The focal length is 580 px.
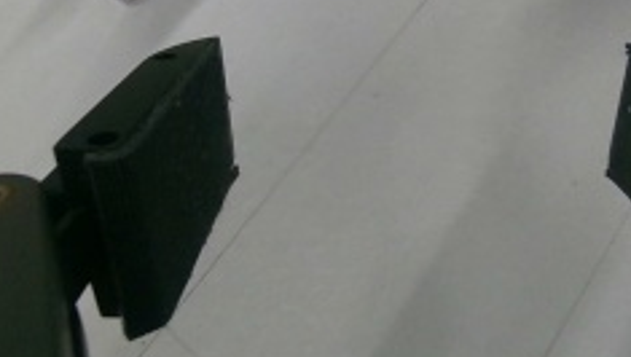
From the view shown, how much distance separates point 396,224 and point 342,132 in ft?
0.121

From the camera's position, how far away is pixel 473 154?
0.170 metres

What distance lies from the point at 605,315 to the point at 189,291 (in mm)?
117

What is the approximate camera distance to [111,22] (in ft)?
0.812

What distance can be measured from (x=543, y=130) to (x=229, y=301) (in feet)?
0.344

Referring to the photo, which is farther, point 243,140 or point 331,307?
point 243,140

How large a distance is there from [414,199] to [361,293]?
0.031 meters

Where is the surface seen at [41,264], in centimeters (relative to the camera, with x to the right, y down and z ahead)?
(-3.0, 0.9, 7.0)

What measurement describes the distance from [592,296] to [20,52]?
0.788 feet

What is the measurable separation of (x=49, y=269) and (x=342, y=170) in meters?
0.120

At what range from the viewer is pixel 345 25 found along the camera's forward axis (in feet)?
0.677

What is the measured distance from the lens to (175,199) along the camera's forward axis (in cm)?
9.4

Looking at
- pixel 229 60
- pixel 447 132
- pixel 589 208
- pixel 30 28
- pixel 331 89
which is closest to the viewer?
pixel 589 208

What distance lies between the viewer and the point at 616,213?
148 millimetres

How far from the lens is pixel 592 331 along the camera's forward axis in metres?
0.139

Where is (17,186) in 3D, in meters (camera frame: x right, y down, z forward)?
(-0.040, 0.001, 0.084)

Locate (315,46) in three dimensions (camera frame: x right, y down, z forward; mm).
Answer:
(1, -47, 206)

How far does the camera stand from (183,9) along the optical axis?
0.777 ft

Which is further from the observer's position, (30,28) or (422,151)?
(30,28)

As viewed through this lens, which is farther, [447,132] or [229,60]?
[229,60]

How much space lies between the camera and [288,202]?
0.604 ft

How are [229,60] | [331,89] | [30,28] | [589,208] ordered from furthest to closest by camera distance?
1. [30,28]
2. [229,60]
3. [331,89]
4. [589,208]

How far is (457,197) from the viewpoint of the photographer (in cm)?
16.6
